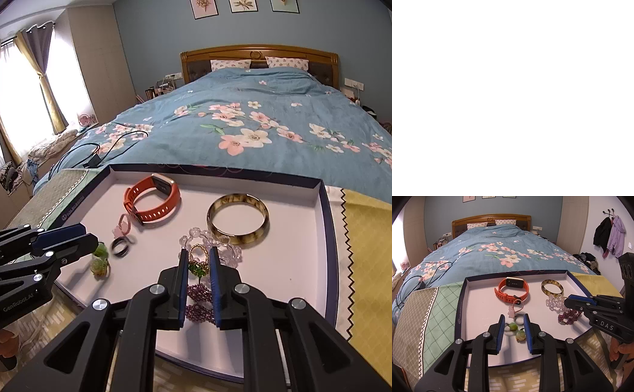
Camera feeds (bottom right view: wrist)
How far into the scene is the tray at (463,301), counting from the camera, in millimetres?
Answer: Approx. 163 mm.
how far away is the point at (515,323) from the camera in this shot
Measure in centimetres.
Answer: Approx. 15.5 cm.
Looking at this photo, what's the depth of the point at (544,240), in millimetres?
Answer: Approx. 1082 mm.
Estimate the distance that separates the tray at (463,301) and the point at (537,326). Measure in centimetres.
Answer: Approx. 14.5 cm.
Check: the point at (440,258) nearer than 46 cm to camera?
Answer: No.
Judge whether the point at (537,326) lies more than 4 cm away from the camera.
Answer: Yes.
